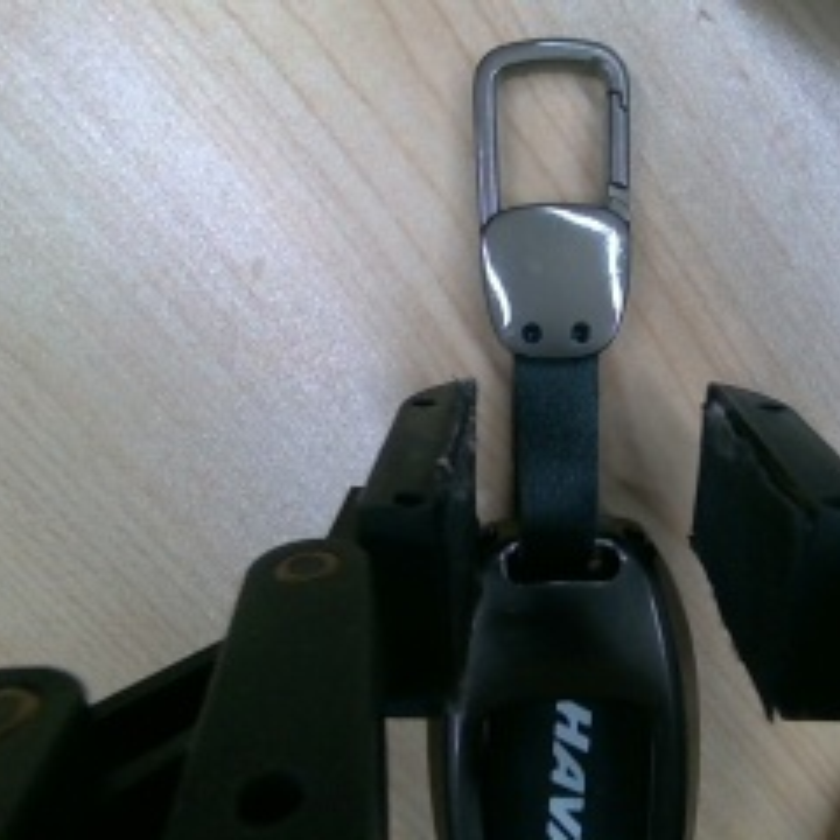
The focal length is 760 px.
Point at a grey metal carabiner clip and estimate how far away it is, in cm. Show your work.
Pixel: (558, 246)
Edge pixels: (481, 197), (628, 197)
Size in pixels = 628 - 481 = 147 px
Real size ≈ 2.1 cm
Distance = focal length × real size / size in pixels = 760 × 2.1 / 147 = 10.9 cm
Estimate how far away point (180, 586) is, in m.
0.122
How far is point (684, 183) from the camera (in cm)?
11.0
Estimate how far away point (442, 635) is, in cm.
7.4
